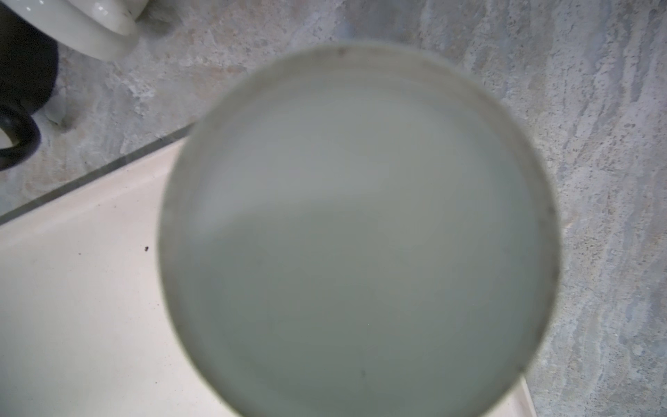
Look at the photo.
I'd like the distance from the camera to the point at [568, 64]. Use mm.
Around 129 millimetres.

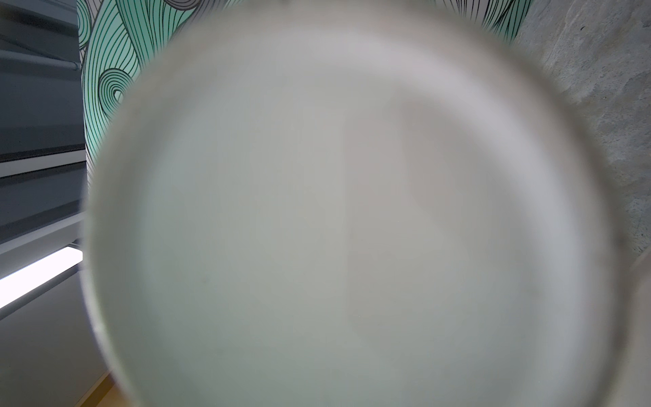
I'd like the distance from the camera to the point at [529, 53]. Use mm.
Around 424 millimetres.

